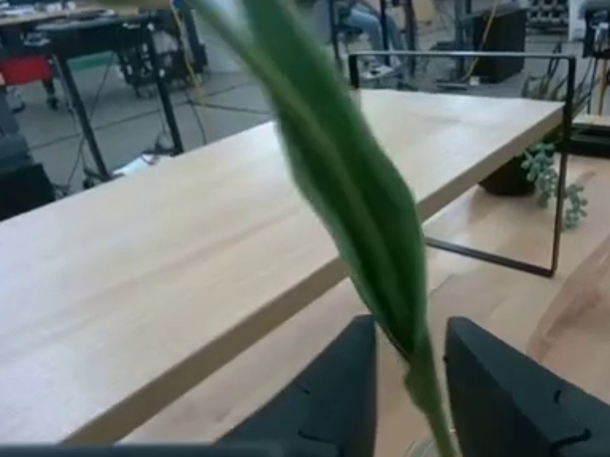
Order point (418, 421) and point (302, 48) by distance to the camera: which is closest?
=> Of point (418, 421) and point (302, 48), the one in front from the camera's view is point (302, 48).
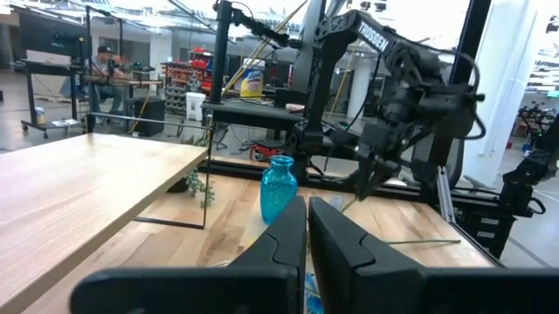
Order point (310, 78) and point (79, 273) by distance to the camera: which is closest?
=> Of point (310, 78) and point (79, 273), the one in front from the camera's view is point (79, 273).
